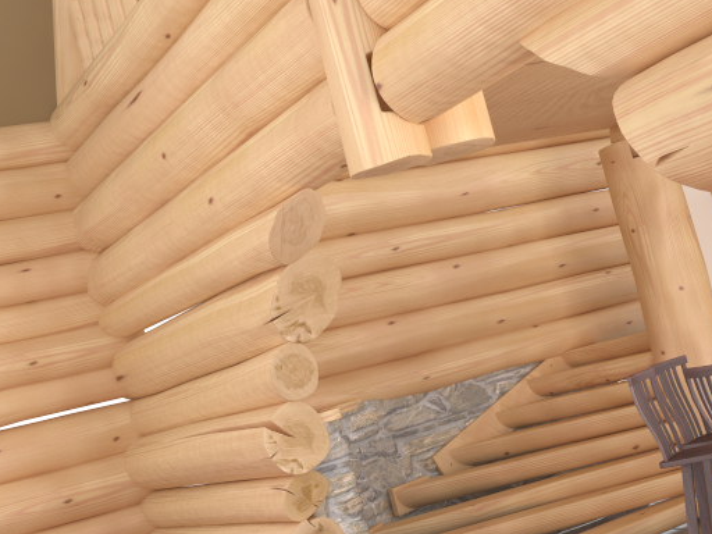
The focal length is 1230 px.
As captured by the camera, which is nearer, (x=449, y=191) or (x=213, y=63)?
(x=213, y=63)

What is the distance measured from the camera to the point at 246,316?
7800 mm

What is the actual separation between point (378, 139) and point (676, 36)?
1.93 metres

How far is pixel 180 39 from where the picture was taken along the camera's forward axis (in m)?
7.94

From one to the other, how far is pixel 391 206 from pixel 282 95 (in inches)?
118

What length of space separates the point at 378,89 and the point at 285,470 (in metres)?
2.88

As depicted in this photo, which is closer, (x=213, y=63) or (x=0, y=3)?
(x=213, y=63)

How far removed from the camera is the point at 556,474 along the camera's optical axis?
10.1 m

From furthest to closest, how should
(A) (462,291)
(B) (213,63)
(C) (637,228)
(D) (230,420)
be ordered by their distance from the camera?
1. (A) (462,291)
2. (C) (637,228)
3. (D) (230,420)
4. (B) (213,63)

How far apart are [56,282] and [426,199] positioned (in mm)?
3111

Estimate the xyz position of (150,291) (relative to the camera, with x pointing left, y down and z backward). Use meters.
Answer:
(1.50, 0.18, -9.24)

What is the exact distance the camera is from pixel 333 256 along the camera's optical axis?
9.46m

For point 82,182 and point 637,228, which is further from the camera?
point 82,182

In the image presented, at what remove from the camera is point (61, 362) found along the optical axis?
10.3m

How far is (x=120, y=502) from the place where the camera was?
1028 centimetres

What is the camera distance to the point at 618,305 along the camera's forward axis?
10649 mm

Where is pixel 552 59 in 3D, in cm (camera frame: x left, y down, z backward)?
(-74, -78, -462)

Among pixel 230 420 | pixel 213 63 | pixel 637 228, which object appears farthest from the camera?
pixel 637 228

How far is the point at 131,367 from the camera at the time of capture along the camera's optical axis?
394 inches

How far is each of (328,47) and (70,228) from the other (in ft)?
16.9

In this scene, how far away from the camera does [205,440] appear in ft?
27.9

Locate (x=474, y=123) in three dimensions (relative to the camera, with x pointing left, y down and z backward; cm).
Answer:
(-58, -70, -602)

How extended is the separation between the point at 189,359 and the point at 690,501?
158 inches
